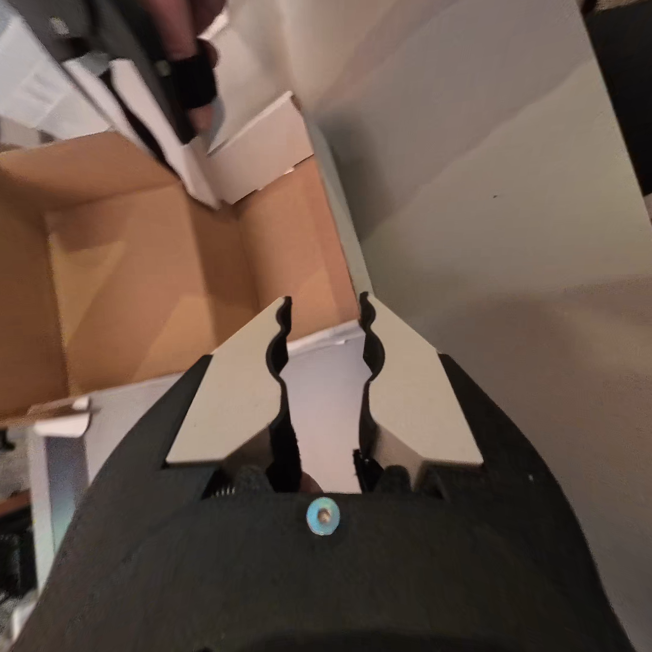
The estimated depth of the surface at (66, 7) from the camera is 12.1 centimetres.
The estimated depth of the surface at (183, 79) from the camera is 16.1 centimetres.
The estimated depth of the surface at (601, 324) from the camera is 14.6 centimetres.
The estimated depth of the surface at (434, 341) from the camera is 18.2 centimetres.
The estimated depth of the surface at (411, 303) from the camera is 18.9 centimetres.
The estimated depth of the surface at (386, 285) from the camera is 19.7 centimetres.
